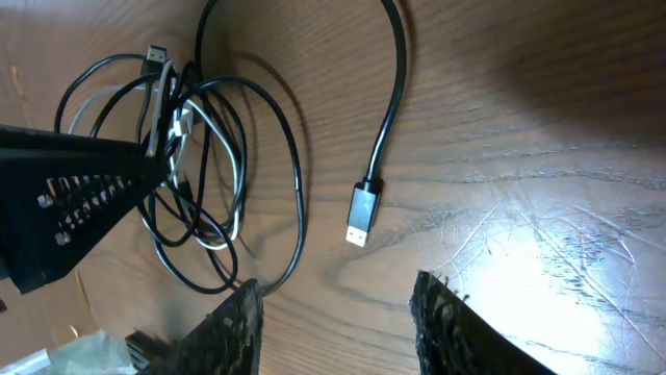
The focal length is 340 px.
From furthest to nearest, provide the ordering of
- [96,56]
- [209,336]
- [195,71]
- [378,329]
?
[96,56], [195,71], [378,329], [209,336]

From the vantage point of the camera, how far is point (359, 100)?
0.18 metres

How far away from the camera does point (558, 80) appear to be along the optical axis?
4.94 inches

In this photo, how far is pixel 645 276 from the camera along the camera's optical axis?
4.78 inches

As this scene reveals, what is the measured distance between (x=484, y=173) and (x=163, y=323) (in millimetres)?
518

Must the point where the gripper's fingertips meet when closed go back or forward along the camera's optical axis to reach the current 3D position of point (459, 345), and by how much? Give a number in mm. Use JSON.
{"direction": "back", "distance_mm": 31}

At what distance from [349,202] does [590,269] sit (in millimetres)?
120

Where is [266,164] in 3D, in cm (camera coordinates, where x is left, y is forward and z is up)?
(4.7, 25.1, 1.6)

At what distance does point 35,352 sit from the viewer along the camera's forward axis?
79.3cm

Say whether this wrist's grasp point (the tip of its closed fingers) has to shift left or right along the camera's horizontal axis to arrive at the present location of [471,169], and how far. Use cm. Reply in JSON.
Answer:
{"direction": "right", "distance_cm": 6.5}

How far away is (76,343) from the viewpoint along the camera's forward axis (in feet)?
2.80

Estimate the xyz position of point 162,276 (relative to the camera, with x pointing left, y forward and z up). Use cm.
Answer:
(22.8, 45.7, -12.3)

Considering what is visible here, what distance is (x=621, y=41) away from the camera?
112 mm

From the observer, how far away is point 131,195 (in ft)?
0.63

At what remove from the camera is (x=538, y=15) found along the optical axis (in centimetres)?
12.5

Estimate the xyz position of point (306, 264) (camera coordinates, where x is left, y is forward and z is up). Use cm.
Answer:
(1.7, 24.7, -5.7)

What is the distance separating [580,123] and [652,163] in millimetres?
25

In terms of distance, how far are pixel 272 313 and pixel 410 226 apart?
6.69 inches

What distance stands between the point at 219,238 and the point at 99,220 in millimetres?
141

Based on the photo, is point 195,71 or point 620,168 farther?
point 195,71

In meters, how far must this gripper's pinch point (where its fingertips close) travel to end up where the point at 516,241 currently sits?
0.10

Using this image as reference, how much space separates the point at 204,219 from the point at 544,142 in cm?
29.1

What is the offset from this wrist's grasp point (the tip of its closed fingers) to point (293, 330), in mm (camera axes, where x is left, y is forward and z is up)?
(29, 182, -84)

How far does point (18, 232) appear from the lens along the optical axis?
0.15 meters

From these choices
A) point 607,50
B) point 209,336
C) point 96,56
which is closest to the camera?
point 209,336

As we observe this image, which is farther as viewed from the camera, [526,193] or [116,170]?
[116,170]
